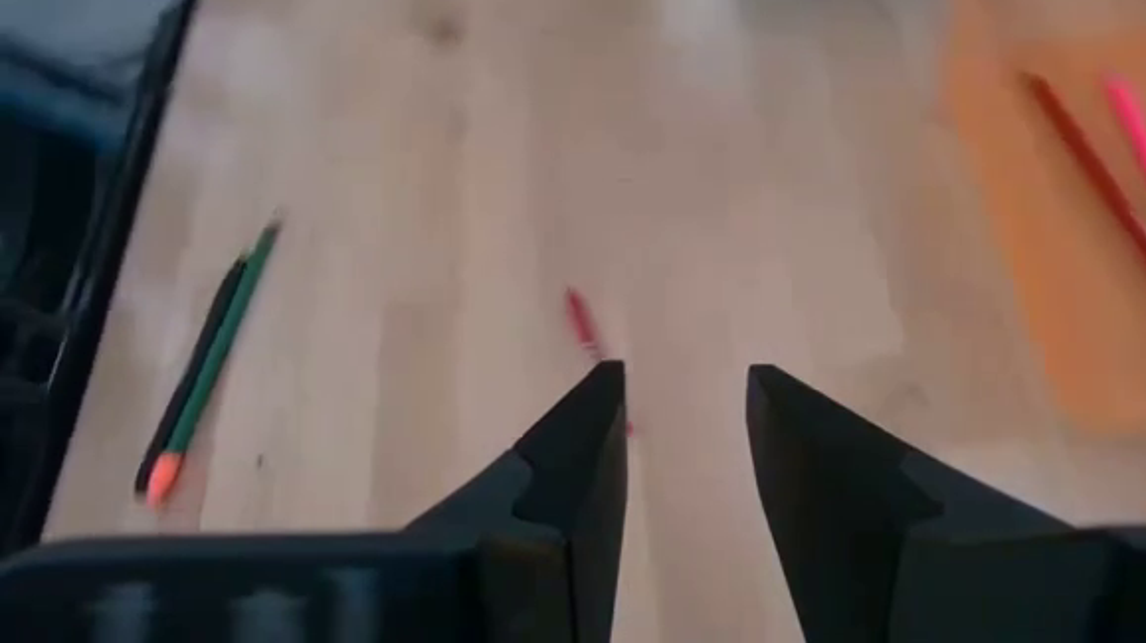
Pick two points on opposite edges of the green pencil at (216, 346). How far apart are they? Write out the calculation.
Actual size ≈ 17.2 cm
Edge pixels: (151, 505), (267, 225)
Size in the image = √((267 − 151)² + (505 − 225)²) = 303 px
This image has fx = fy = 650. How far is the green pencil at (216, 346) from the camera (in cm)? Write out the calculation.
Distance = focal length × actual size / size in the image = 650 × 17.2 / 303 = 36.9 cm
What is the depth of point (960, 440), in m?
0.300
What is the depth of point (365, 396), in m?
0.353
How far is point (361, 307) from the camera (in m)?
0.378
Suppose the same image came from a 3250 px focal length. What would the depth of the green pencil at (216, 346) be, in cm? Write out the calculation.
Distance = focal length × actual size / size in the image = 3250 × 17.2 / 303 = 184.5 cm
